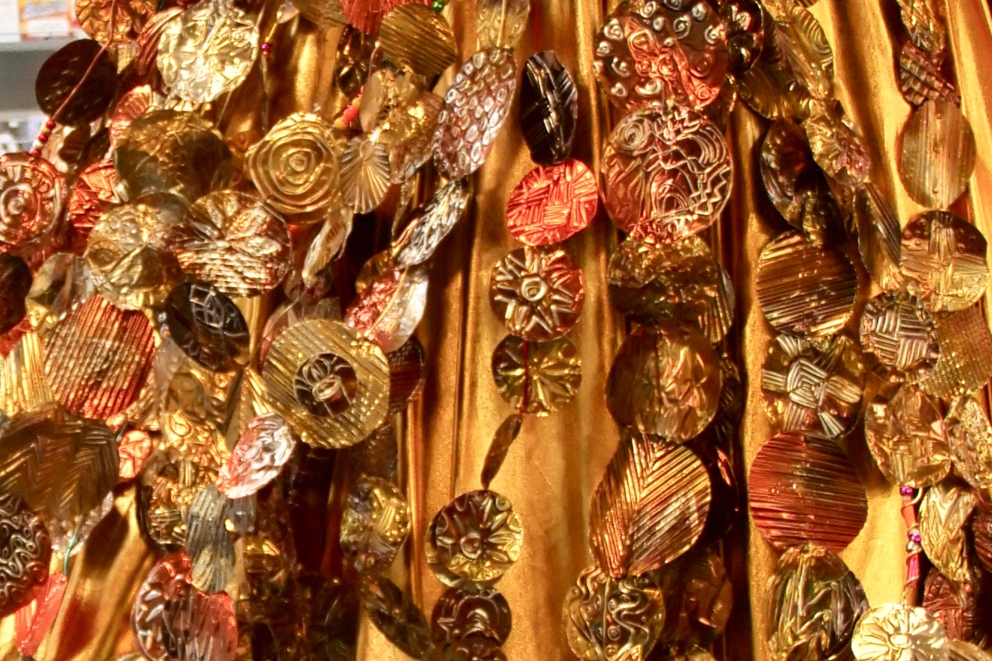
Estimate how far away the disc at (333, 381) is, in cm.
366.0
